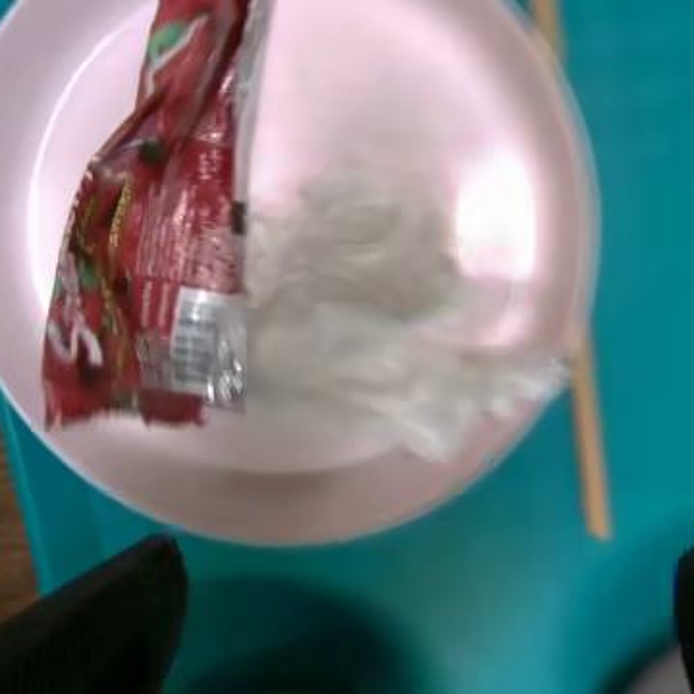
> To bring the wrapper within the gripper's grasp, should the gripper travel toward the camera image's left side?
[A] no [B] yes
B
> In a frame centered on the tissue with image x pointing right, is the x coordinate of the wrapper positive or negative?
[A] negative [B] positive
A
